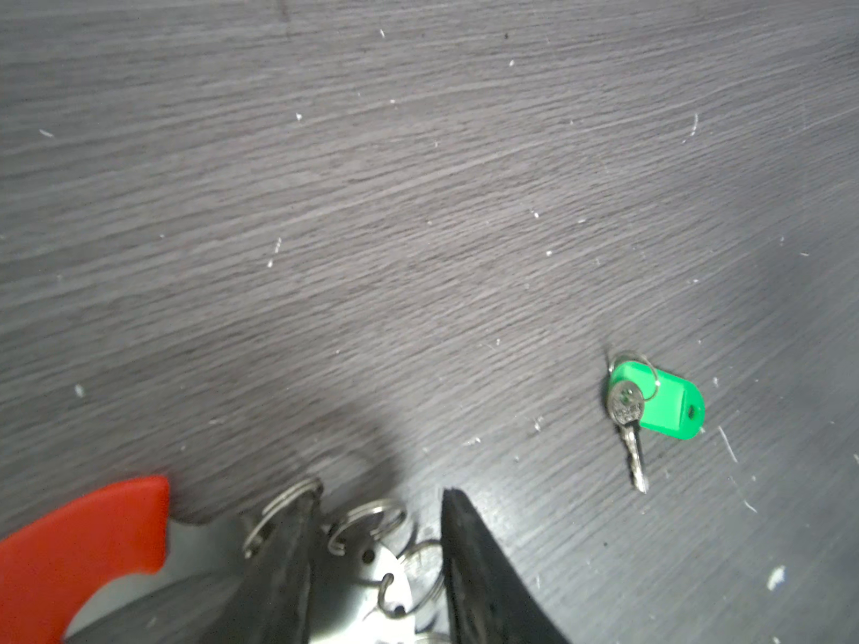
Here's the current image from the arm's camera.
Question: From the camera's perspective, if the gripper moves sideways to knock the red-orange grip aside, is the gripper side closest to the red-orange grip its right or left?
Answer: left

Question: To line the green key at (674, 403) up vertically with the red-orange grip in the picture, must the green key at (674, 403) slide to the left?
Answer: yes

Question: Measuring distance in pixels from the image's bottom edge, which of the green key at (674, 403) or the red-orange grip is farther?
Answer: the green key

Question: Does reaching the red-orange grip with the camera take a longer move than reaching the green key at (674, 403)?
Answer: no

